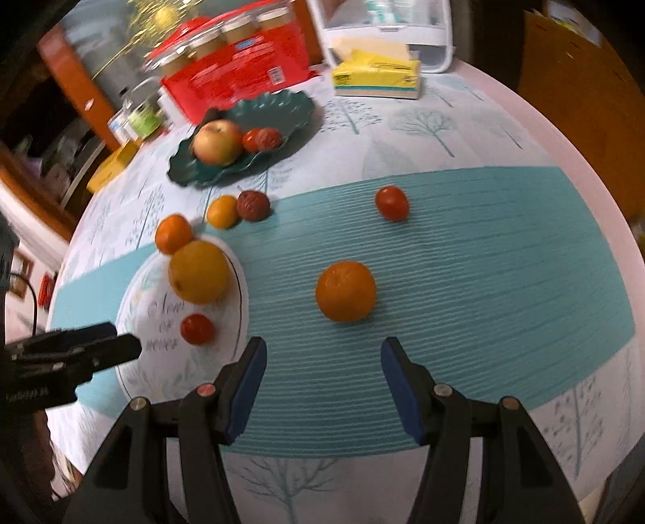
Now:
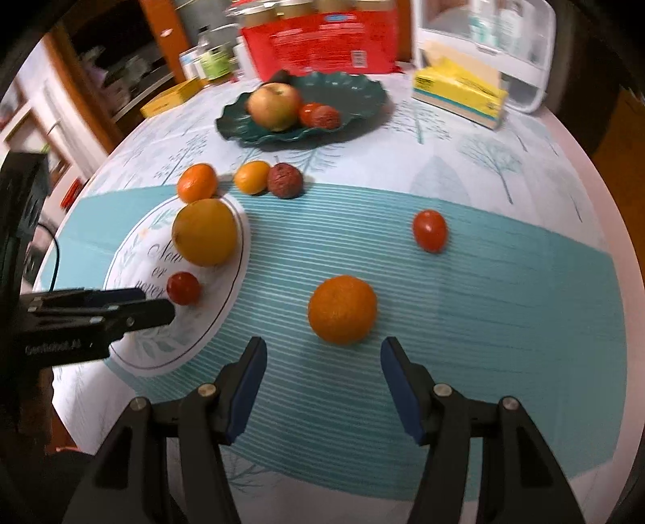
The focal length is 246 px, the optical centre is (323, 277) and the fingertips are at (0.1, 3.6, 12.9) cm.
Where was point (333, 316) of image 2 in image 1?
[342, 297]
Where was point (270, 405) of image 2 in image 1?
[303, 400]
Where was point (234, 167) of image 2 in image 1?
[200, 210]
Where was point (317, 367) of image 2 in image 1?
[341, 349]
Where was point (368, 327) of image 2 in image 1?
[373, 299]
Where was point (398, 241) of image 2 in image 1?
[369, 222]
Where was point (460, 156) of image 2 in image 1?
[396, 133]
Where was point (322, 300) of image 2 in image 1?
[328, 289]
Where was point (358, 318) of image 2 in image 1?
[363, 292]
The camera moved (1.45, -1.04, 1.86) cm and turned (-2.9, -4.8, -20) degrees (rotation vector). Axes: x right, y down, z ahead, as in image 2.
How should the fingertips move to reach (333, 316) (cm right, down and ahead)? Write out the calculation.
Same point in image 1: (342, 297)
Lens distortion: small
With the camera's turn undone = (342, 297) rotated by (2.9, 4.8, 20) degrees = (356, 294)
Shift in x = 356 - 333 = 23 px
Pixels from centre = 356 - 323 = 33 px
Depth = (focal length * move right - pixels from centre * move ahead) / shift = (246 * 1.45 - 33 * 1.86) / 23 = (356.7 - 61.38) / 23 = 295.32 / 23 = 12.8 cm
Right of the camera = (x - centre x) * depth / focal length = (333 - 323) * 12.8 / 246 = 0.5 cm
Down from the camera = (y - centre y) * depth / focal length = (316 - 277) * 12.8 / 246 = 2.0 cm
From the fingertips = (right, down, depth) - fingertips = (0.5, 2.0, 12.8) - (0.1, 3.6, 12.9) = (0.4, -1.6, -0.1) cm
Is that point where the fingertips would close? maybe
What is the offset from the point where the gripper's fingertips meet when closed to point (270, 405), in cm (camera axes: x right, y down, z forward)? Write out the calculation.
Same point in image 1: (303, 400)
Lens distortion: significant, but it mostly cancels in the depth
With the camera's turn undone = (303, 400) rotated by (2.9, 4.8, 20) degrees = (286, 374)
Shift in y = 374 - 405 = -31 px
Pixels from centre = 374 - 277 = 97 px
Depth = (focal length * move down - pixels from centre * move ahead) / shift = (246 * (-1.04) - 97 * 1.86) / (-31) = (-255.84 - 180.42) / (-31) = -436.26 / (-31) = 14.1 cm
Right of the camera ≈ -3.4 cm
Down from the camera ≈ 8.3 cm
From the fingertips = (right, down, depth) - fingertips = (-3.4, 8.3, 14.1) - (0.1, 3.6, 12.9) = (-3.5, 4.7, 1.2) cm
Is that point where the fingertips would close? no
